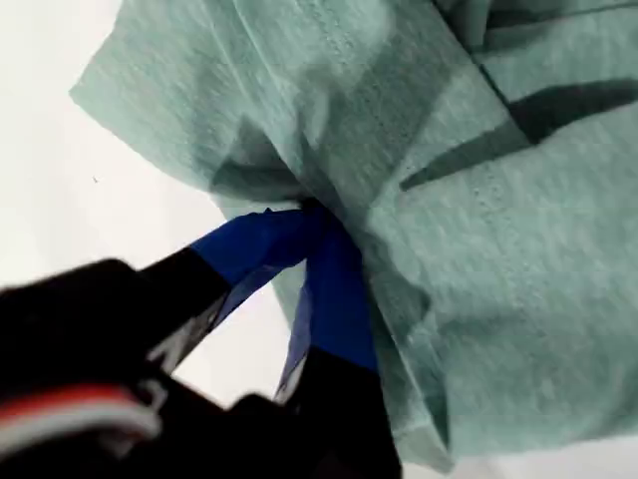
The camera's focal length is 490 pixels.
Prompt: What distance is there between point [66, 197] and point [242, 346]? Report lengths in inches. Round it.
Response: 4 inches

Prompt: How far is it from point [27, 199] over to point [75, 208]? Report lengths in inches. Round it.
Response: 1 inch

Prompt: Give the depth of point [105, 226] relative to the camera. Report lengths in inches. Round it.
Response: 8 inches

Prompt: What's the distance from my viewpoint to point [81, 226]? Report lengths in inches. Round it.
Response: 8 inches

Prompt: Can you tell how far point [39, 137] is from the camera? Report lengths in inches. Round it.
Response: 8 inches

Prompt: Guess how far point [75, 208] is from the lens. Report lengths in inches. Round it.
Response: 8 inches

